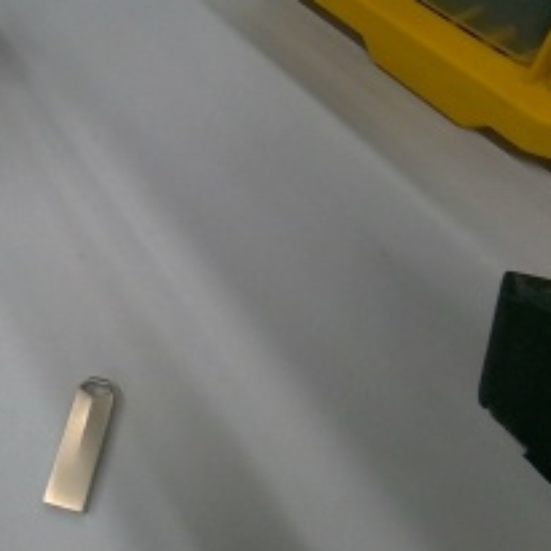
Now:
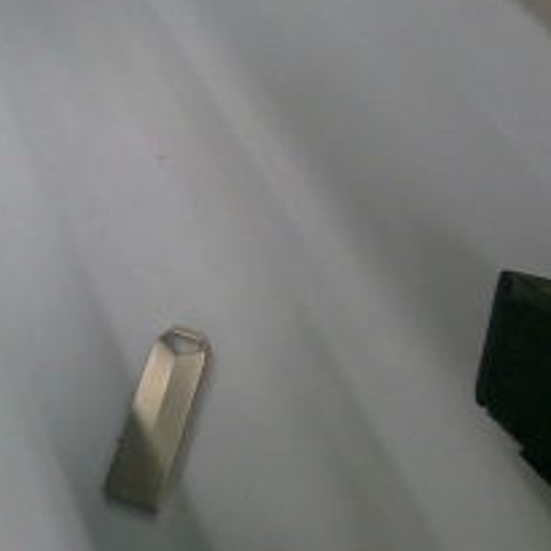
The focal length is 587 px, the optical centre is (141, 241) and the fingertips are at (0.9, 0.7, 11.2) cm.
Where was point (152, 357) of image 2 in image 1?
[75, 400]
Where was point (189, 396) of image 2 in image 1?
[103, 427]
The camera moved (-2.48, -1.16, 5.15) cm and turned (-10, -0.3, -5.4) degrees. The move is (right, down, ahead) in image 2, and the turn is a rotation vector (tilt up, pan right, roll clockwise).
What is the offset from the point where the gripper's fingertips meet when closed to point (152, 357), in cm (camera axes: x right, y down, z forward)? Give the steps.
Match in image 1: (75, 400)
Lens distortion: small
Corrected for the turn = (75, 400) rotated by (10, 0.3, 5.4) degrees = (71, 288)
Parallax in x = 71 − 152 = -81 px
Pixels from centre = 71 − 141 = -70 px
Depth = (focal length × move right − pixels from centre × move ahead) ÷ parallax = (587 × (-2.48) − (-70) × 5.15) ÷ (-81) = (-1455.76 − (-360.5)) ÷ (-81) = -1095.26 ÷ (-81) = 13.5 cm
Right of the camera = (x − centre x) × depth ÷ focal length = (152 − 141) × 13.5 ÷ 587 = 0.3 cm
Down from the camera = (y − centre y) × depth ÷ focal length = (357 − 241) × 13.5 ÷ 587 = 2.7 cm
Offset = (right, down, depth) − fingertips = (0.3, 2.7, 13.5) − (0.9, 0.7, 11.2) = (-0.6, 2.0, 2.3) cm
Would the fingertips close on that exact spot? no
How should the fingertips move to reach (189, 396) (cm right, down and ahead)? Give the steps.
Match in image 1: (103, 427)
Lens distortion: small
Corrected for the turn = (103, 427) rotated by (10, 0.3, 5.4) degrees = (96, 315)
Parallax in x = 96 − 189 = -93 px
Pixels from centre = 96 − 141 = -45 px
Depth = (focal length × move right − pixels from centre × move ahead) ÷ parallax = (587 × (-2.48) − (-45) × 5.15) ÷ (-93) = (-1455.76 − (-231.75)) ÷ (-93) = -1224.01 ÷ (-93) = 13.2 cm
Right of the camera = (x − centre x) × depth ÷ focal length = (189 − 141) × 13.2 ÷ 587 = 1.1 cm
Down from the camera = (y − centre y) × depth ÷ focal length = (396 − 241) × 13.2 ÷ 587 = 3.5 cm
Offset = (right, down, depth) − fingertips = (1.1, 3.5, 13.2) − (0.9, 0.7, 11.2) = (0.2, 2.8, 2.0) cm
Would the fingertips close on that exact spot? no
